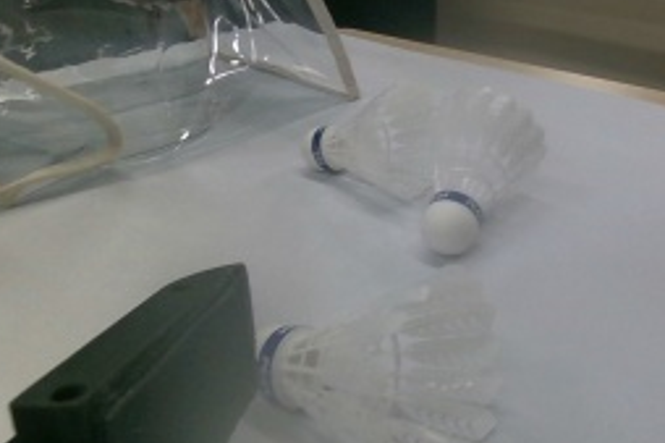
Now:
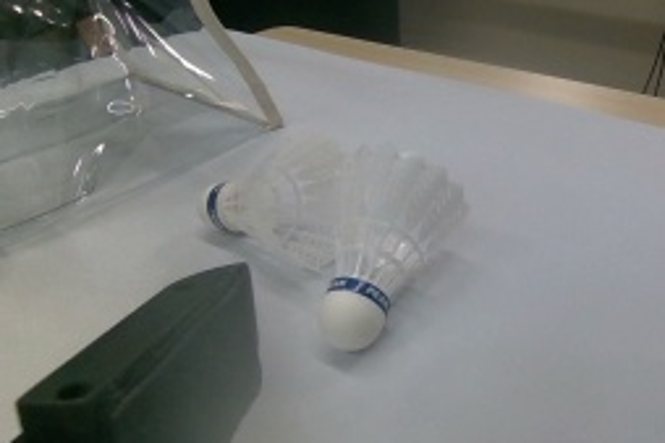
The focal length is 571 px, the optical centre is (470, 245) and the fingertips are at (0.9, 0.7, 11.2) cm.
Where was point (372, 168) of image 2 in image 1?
[470, 106]
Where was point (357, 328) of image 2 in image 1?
[457, 233]
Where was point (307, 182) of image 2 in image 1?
[397, 130]
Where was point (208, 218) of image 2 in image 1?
[310, 156]
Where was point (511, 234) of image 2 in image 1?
[576, 184]
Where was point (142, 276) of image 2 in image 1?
[254, 200]
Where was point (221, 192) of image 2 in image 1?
[325, 132]
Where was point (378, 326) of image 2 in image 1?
[473, 235]
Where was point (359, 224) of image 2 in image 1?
[458, 151]
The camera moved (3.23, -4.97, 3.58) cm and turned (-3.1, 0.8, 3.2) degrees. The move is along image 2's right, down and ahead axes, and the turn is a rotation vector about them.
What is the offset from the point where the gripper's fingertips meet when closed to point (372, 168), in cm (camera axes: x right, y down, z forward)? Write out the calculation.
In image 1: (470, 106)
Lens distortion: small
Without the rotation = (470, 106) rotated by (3.1, -0.8, -3.2) degrees = (453, 73)
Disparity in y = 73 - 168 = -95 px
Pixels from centre = 73 - 245 = -172 px
Depth = (focal length * move down - pixels from centre * move ahead) / disparity = (571 * (-4.97) - (-172) * 3.58) / (-95) = (-2837.87 - (-615.76)) / (-95) = -2222.11 / (-95) = 23.4 cm
Right of the camera = (x - centre x) * depth / focal length = (372 - 470) * 23.4 / 571 = -4.0 cm
Down from the camera = (y - centre y) * depth / focal length = (168 - 245) * 23.4 / 571 = -3.2 cm
From the fingertips = (right, down, depth) - fingertips = (-4.0, -3.2, 23.4) - (0.9, 0.7, 11.2) = (-4.9, -3.9, 12.2) cm
Between the fingers? no
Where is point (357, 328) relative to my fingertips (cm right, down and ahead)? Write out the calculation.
In image 1: (457, 233)
Lens distortion: small
Without the rotation = (457, 233) rotated by (3.1, -0.8, -3.2) degrees = (447, 203)
Disparity in y = 203 - 328 = -125 px
Pixels from centre = 203 - 245 = -42 px
Depth = (focal length * move down - pixels from centre * move ahead) / disparity = (571 * (-4.97) - (-42) * 3.58) / (-125) = (-2837.87 - (-150.36)) / (-125) = -2687.51 / (-125) = 21.5 cm
Right of the camera = (x - centre x) * depth / focal length = (357 - 470) * 21.5 / 571 = -4.3 cm
Down from the camera = (y - centre y) * depth / focal length = (328 - 245) * 21.5 / 571 = 3.1 cm
From the fingertips = (right, down, depth) - fingertips = (-4.3, 3.1, 21.5) - (0.9, 0.7, 11.2) = (-5.2, 2.4, 10.3) cm
Between the fingers? no
